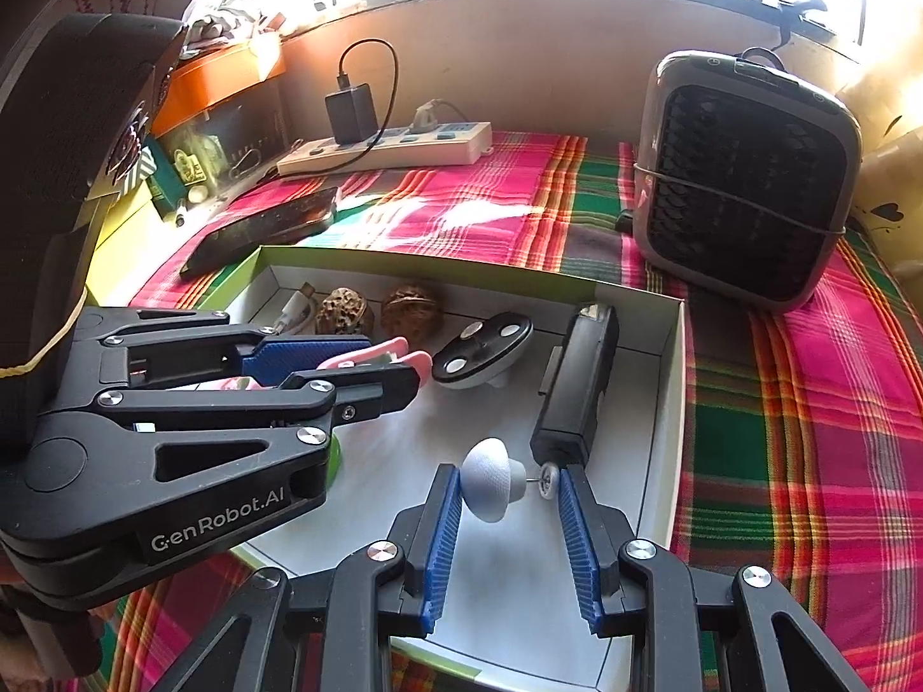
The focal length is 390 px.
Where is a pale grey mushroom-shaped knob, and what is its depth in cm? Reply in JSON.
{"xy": [486, 478], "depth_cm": 10.8}
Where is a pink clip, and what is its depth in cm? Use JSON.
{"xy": [388, 351], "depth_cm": 15.4}
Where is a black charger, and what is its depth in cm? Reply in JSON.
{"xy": [351, 114], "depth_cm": 32.4}
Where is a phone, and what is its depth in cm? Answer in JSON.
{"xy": [261, 229], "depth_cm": 26.9}
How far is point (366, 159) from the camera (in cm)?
34.3
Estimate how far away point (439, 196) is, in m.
0.29
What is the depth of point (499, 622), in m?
0.11
